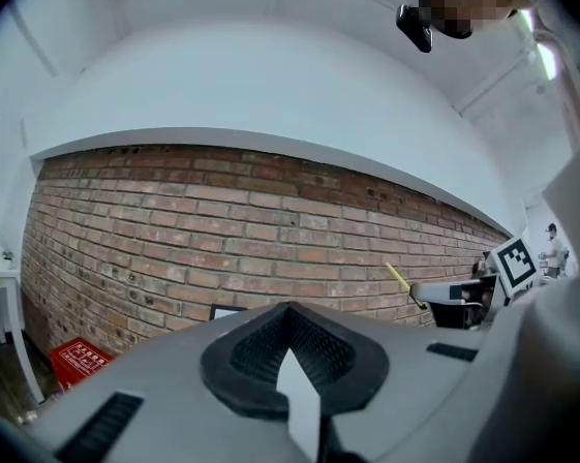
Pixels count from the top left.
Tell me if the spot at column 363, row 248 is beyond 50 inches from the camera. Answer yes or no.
no
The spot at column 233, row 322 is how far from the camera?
about 3.1 inches
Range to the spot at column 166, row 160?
about 19.2 inches
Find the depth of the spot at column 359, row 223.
about 23.5 inches
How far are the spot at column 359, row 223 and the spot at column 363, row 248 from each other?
about 3.9 inches
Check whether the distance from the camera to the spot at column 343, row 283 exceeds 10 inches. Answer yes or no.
yes
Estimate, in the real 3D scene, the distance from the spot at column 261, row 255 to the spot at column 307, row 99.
about 24.0 inches
